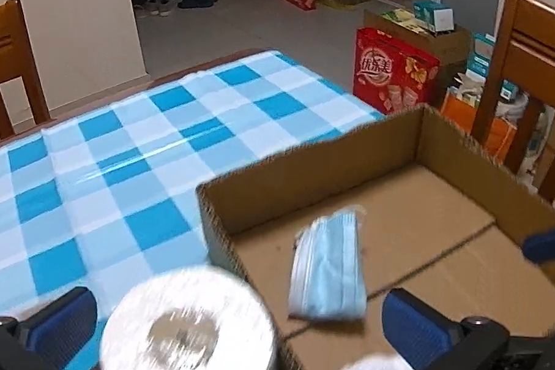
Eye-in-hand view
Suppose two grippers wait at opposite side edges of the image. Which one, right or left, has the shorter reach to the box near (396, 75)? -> right
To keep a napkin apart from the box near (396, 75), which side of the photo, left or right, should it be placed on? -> left
